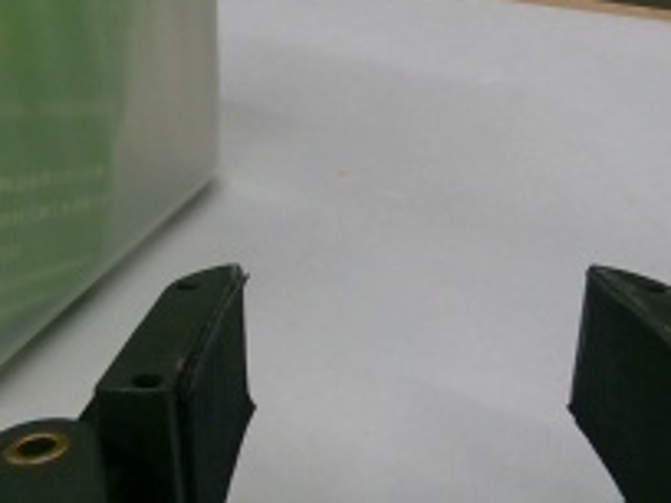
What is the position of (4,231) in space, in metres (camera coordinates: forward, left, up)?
(0.150, 0.069, 0.004)

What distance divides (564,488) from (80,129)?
129 millimetres

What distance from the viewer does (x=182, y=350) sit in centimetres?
7.9

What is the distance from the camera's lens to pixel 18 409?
0.525ft

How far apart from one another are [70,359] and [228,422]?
9.6cm

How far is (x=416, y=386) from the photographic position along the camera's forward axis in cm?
16.4

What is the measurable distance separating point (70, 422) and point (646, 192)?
0.674 ft

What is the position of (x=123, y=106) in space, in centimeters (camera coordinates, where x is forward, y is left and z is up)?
(17.4, 5.0, 3.4)

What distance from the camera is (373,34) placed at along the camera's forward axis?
0.337 meters

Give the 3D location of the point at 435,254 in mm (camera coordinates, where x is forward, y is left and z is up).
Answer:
(204, -29, -1)

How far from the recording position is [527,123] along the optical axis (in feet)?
0.873

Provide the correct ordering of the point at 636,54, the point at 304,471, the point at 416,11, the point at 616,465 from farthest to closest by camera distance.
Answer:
the point at 416,11 > the point at 636,54 > the point at 304,471 > the point at 616,465

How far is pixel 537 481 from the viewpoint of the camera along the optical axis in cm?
14.3

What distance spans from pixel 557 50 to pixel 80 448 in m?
0.302

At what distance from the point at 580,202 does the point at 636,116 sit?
68 millimetres

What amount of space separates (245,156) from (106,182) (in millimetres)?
78

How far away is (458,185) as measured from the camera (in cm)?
23.2

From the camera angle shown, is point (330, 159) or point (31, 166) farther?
point (330, 159)

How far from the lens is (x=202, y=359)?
0.078 m

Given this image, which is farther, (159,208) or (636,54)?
(636,54)

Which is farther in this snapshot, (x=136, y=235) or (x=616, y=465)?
(x=136, y=235)

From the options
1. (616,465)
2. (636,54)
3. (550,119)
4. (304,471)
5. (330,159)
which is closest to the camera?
(616,465)

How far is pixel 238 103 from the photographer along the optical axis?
0.921 ft
